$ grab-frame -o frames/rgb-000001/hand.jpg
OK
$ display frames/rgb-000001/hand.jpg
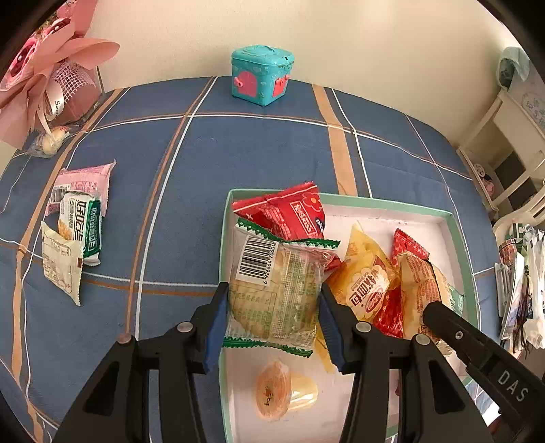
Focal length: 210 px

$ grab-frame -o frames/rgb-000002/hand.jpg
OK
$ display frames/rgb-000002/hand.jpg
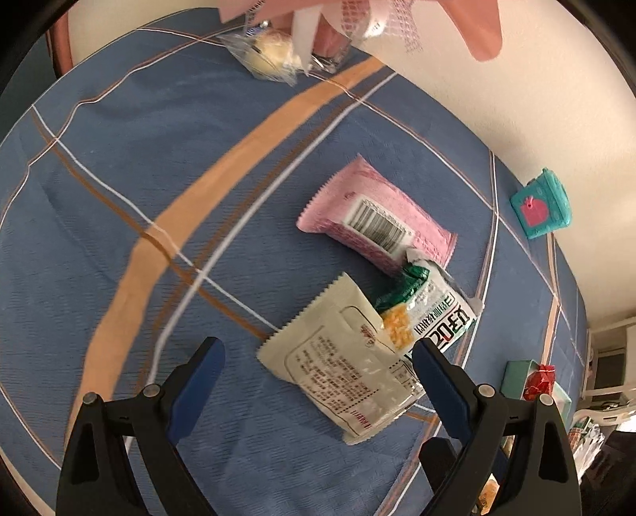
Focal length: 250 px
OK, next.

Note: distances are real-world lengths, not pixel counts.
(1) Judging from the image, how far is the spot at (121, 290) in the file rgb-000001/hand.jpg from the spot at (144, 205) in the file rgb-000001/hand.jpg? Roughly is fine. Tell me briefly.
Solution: 9 centimeters or so.
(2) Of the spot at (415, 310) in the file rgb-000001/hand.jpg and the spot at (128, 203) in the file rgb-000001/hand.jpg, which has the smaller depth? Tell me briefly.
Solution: Closer: the spot at (415, 310) in the file rgb-000001/hand.jpg
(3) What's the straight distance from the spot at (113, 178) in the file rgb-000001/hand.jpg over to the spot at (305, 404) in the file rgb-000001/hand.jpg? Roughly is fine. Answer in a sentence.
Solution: I get 29 centimeters.
